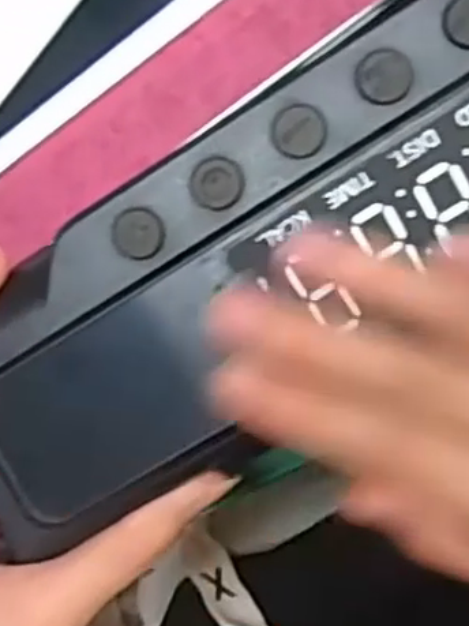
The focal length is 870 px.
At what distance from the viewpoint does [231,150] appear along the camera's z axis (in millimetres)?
200

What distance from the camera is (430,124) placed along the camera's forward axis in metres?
0.192

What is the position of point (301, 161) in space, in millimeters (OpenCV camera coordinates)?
(15, -35, 198)

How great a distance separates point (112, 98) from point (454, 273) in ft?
0.344

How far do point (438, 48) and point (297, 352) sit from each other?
0.074 metres

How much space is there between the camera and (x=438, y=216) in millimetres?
194

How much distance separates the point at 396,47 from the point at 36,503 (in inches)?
5.45

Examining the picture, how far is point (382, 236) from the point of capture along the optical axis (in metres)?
0.197

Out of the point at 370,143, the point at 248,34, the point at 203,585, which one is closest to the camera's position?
the point at 370,143

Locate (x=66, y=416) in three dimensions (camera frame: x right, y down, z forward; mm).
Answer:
(-42, 25, 218)

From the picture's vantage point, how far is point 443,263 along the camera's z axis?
0.194m

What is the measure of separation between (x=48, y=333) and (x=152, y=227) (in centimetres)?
3.7

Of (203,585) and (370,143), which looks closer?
(370,143)

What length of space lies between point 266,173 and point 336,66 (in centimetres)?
2.9

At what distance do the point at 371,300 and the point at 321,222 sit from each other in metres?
0.021

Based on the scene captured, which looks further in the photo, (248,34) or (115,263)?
(248,34)

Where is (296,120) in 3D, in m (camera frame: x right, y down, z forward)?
(0.014, -0.044, 0.197)

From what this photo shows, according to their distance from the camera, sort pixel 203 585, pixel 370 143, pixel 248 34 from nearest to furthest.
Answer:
pixel 370 143, pixel 248 34, pixel 203 585

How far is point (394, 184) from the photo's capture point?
0.639ft

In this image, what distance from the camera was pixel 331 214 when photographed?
0.197 m

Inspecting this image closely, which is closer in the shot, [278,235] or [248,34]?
[278,235]

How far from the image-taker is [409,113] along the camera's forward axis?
0.636ft

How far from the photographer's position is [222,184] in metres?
0.201
